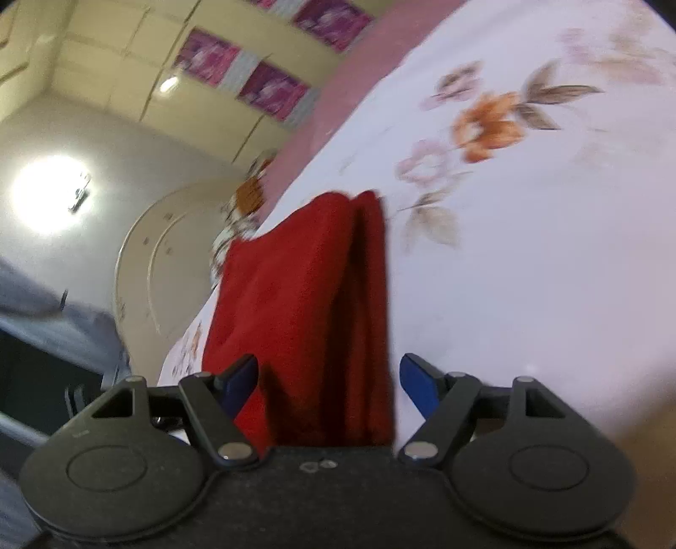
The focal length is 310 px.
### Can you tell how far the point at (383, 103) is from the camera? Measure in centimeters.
About 29 centimeters from the camera.

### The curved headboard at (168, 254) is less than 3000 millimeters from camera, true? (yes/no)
yes

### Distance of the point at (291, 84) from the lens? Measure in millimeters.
Maybe 2132 millimeters.

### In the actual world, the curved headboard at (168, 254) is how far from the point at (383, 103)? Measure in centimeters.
Around 180 centimeters.

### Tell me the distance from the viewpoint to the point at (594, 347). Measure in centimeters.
Close to 8 centimeters.

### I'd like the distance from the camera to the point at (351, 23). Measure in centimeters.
Its depth is about 175 centimeters.

